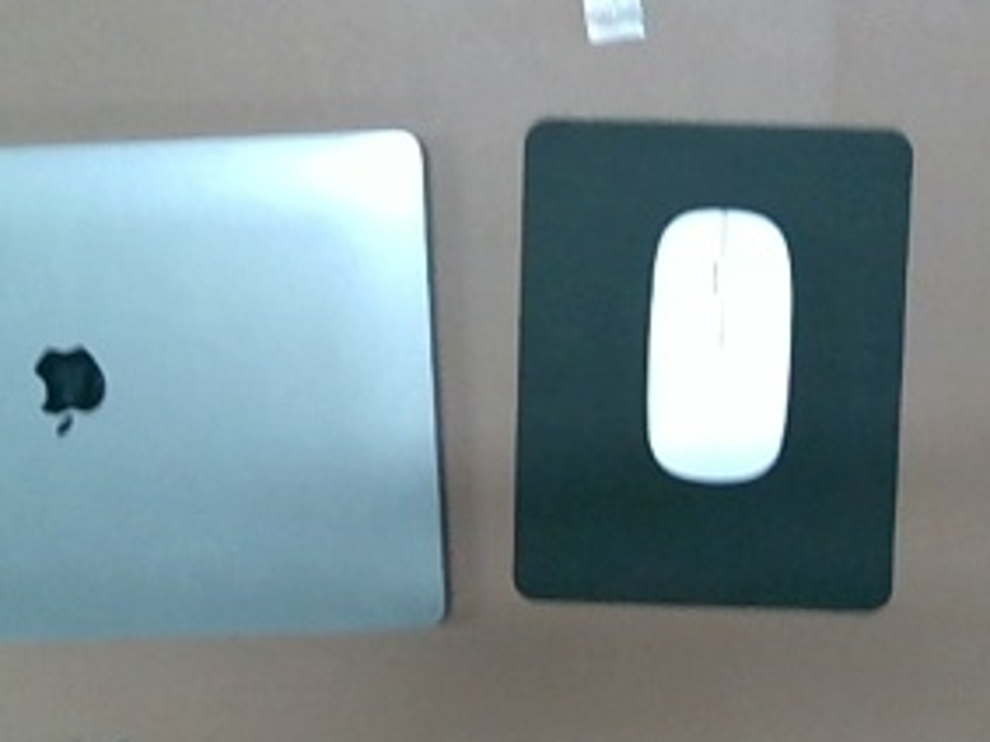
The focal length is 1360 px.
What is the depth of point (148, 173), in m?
0.561
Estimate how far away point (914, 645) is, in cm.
58.1
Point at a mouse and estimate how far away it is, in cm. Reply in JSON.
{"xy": [718, 386], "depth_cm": 57.0}
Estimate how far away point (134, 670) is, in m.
0.588
